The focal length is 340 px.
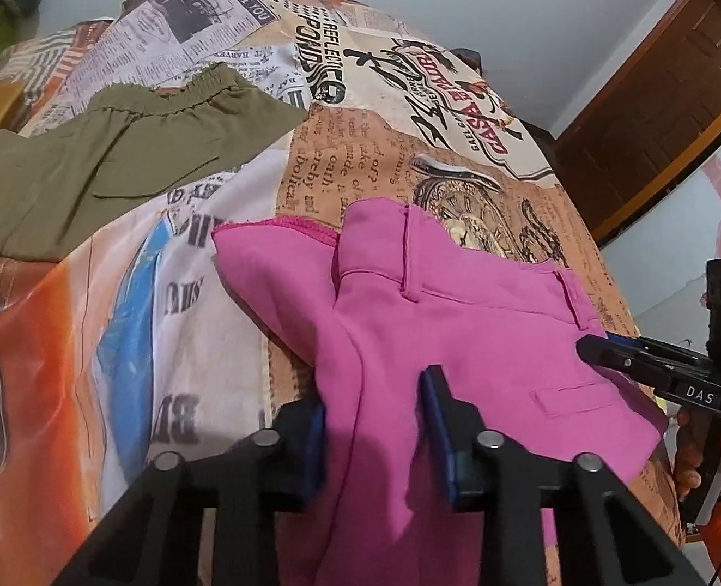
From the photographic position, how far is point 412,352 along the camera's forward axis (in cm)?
12.1

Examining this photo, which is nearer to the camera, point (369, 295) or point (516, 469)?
point (516, 469)

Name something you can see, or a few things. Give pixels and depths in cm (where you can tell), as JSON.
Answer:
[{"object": "newspaper-print cover", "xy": [367, 158], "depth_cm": 22.4}, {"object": "wooden door", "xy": [694, 77]}]

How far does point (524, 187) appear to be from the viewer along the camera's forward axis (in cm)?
35.1

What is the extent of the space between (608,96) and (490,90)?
1881mm

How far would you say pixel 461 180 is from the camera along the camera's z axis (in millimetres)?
270

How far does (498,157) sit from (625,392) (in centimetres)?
32.5

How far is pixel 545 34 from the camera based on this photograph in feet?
3.88

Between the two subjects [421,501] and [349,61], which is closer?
[421,501]

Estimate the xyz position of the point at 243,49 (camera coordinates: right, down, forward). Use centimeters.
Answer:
(-16.2, -32.6, 34.3)

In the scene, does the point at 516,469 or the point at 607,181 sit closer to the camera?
the point at 516,469

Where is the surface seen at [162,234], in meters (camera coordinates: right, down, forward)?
(-0.122, -0.036, 0.178)

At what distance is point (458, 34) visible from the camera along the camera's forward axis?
1.19m

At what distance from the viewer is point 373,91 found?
0.978ft

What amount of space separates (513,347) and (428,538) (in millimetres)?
106

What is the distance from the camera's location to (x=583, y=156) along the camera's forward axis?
5.605ft

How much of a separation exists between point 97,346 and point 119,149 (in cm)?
19.8

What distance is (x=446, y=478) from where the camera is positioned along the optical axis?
0.223ft
